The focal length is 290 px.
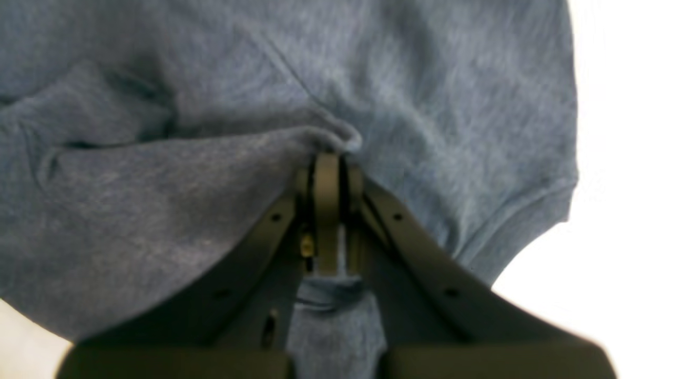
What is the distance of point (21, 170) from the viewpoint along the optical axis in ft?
0.39

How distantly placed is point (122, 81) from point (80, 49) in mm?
22

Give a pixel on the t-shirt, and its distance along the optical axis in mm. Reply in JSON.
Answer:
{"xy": [157, 184], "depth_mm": 121}

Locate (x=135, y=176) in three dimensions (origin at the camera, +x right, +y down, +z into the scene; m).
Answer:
(-0.085, -0.006, 0.120)

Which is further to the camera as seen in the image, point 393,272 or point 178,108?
point 178,108

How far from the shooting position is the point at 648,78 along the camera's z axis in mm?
193

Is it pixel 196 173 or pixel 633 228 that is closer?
pixel 196 173

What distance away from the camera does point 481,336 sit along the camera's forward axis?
4.8 cm

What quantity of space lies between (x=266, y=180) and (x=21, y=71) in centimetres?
11.2

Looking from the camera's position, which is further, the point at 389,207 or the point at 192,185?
the point at 192,185

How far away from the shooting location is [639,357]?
190 mm

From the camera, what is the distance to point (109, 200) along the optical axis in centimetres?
12.0

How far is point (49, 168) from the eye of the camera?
0.389 ft

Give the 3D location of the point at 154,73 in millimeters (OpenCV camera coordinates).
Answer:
(-77, -49, 121)

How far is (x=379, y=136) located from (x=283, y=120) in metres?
0.04

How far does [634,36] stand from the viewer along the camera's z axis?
0.631 feet

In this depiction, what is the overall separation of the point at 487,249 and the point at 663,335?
0.17 metres

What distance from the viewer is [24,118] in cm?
11.6
